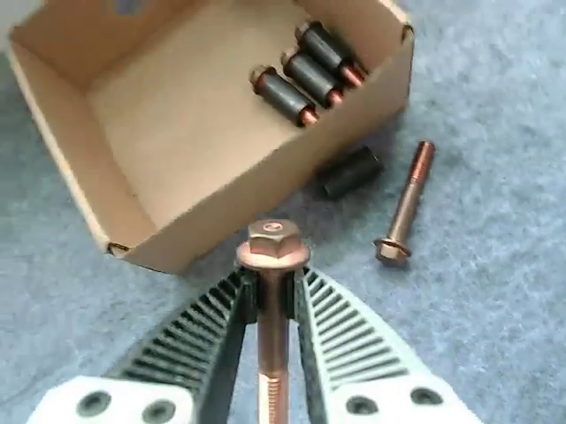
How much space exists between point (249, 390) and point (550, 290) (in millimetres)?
160

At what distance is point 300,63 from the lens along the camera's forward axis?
0.245 metres

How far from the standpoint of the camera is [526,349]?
0.624 ft

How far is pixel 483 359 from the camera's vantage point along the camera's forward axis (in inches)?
7.57

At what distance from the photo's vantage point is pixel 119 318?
240 millimetres

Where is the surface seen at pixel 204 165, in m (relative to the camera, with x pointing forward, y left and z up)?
(0.254, 0.046, 0.027)

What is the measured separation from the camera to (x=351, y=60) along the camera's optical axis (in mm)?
242

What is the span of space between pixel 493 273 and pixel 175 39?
0.257 meters

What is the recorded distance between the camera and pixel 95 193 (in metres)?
0.213

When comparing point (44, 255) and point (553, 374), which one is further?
point (44, 255)

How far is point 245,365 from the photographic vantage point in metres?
0.215

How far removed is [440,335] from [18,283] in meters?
0.259

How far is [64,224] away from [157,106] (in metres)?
0.102

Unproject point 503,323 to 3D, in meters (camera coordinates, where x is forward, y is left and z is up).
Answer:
(0.196, -0.111, -0.057)

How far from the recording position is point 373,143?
237 millimetres

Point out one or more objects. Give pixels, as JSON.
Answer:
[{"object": "copper hex-head bolt", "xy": [272, 246]}]

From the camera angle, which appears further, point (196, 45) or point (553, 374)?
point (196, 45)
